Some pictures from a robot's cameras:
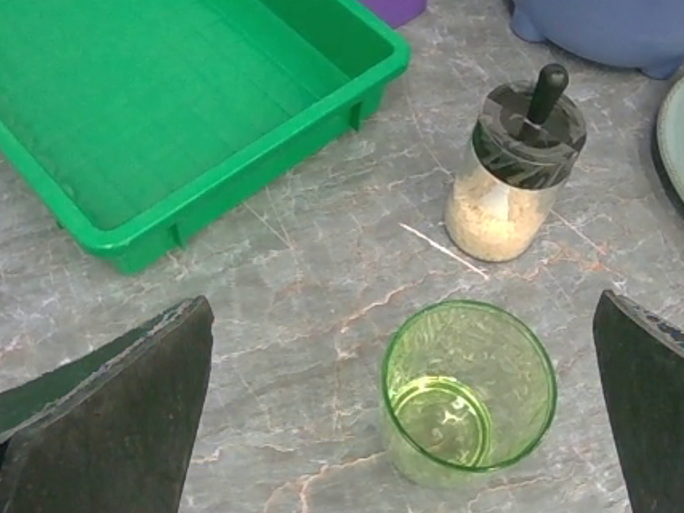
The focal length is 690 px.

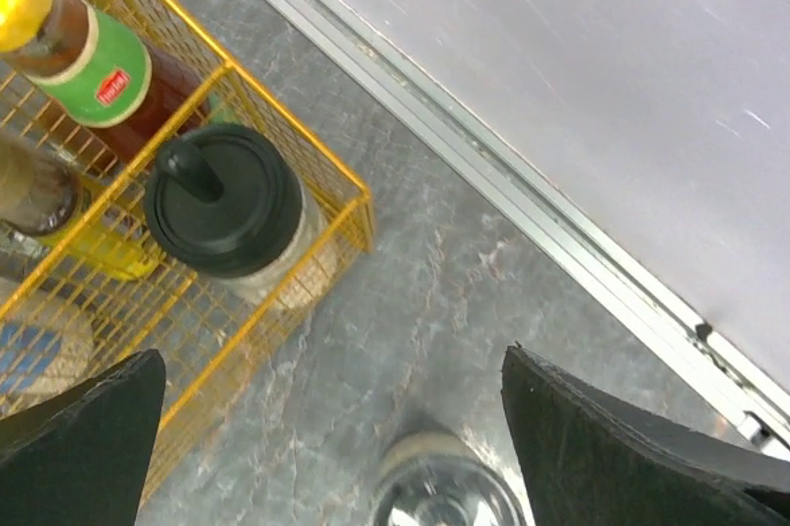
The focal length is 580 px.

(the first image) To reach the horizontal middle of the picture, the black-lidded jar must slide left.
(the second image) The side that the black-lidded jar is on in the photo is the left.
